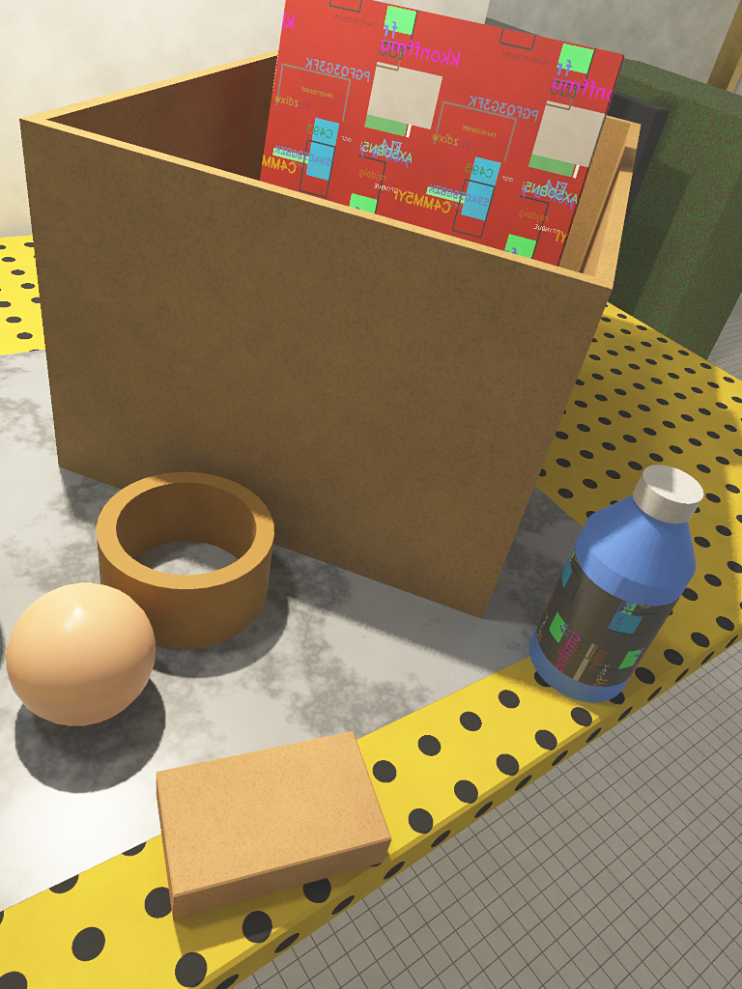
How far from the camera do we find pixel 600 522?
0.39 meters

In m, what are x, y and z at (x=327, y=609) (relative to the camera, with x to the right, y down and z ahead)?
(-0.026, 0.069, 0.454)

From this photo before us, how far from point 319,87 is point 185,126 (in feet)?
0.31

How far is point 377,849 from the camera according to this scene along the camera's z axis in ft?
1.08

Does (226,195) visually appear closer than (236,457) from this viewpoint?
Yes

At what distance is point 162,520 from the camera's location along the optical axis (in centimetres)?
46.0

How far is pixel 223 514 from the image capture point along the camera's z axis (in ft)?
1.51

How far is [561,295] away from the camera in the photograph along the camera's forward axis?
1.119 feet

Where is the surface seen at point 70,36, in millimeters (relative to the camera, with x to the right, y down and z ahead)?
(-281, -428, 705)

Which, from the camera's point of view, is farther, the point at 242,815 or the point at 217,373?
the point at 217,373

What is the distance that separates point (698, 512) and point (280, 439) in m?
0.35

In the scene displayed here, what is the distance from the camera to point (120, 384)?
17.83 inches

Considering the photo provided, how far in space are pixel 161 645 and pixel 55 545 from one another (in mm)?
103

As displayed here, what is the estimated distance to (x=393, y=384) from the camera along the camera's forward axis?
394mm

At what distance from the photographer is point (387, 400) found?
0.40 metres

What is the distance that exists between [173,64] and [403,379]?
22.90 inches

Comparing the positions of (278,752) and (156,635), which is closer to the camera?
(278,752)

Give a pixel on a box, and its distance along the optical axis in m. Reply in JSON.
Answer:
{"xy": [437, 121], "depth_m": 0.506}

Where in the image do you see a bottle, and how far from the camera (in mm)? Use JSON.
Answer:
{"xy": [618, 587], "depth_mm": 380}
